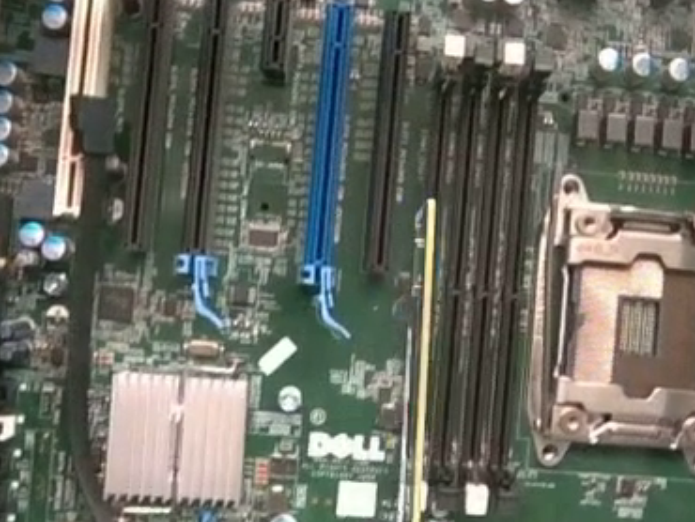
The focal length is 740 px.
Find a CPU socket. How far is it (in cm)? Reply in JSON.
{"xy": [637, 286], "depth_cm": 26.3}
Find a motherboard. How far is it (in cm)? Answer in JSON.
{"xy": [308, 301], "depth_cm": 25.7}
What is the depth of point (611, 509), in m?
0.264
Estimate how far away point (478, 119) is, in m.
0.257
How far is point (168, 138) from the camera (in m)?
0.254
